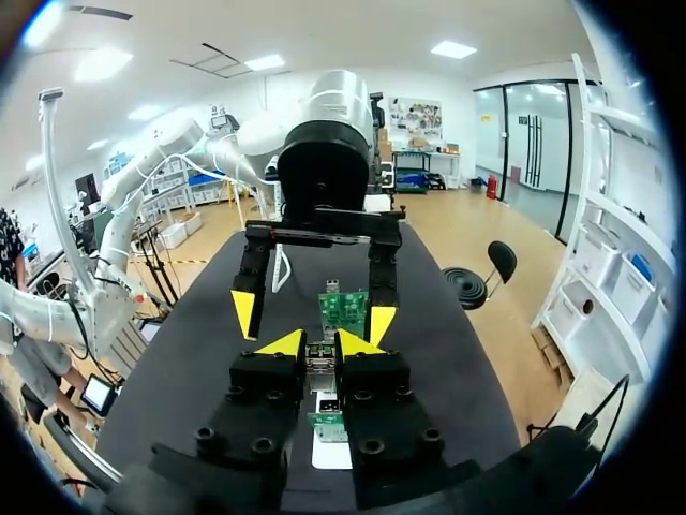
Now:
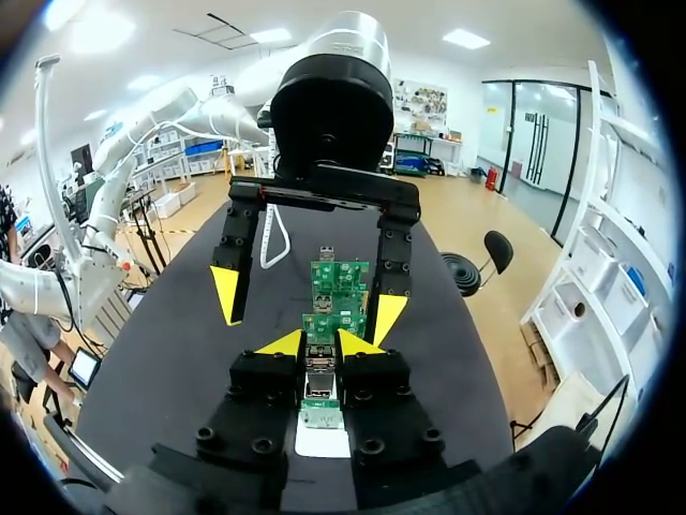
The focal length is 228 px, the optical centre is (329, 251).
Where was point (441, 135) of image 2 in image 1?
[438, 149]
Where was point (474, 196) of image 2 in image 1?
[476, 207]
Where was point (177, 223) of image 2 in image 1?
[185, 254]
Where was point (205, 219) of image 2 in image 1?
[215, 251]
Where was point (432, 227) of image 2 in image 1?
[434, 245]
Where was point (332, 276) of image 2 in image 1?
[339, 306]
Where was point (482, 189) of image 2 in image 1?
[484, 198]
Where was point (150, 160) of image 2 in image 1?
[155, 191]
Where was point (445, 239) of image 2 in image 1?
[449, 255]
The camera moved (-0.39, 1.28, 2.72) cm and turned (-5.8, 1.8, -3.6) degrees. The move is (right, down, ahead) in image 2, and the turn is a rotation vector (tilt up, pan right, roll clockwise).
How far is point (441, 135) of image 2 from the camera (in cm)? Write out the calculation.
In image 1: (438, 149)
Lens distortion: too large to triangulate
Estimated depth: about 374.0 cm
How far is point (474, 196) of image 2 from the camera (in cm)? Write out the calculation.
In image 1: (476, 207)
Lens distortion: too large to triangulate
Estimated depth: about 299.8 cm
